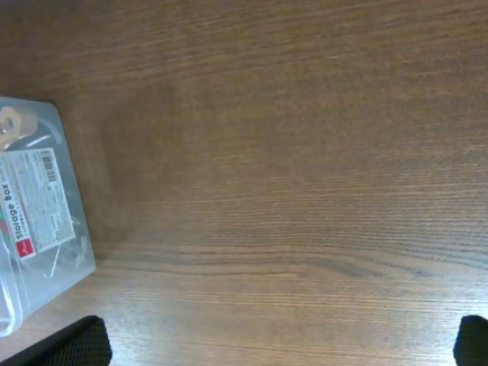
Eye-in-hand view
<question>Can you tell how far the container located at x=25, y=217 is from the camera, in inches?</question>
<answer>Around 10.7 inches.</answer>
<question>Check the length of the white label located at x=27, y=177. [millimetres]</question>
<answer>I'd guess 79 millimetres.</answer>
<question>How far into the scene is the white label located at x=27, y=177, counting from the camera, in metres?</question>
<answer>Close to 0.279 metres.</answer>
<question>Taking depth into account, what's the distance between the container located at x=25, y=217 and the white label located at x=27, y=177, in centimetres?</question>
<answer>That's roughly 3.1 centimetres.</answer>
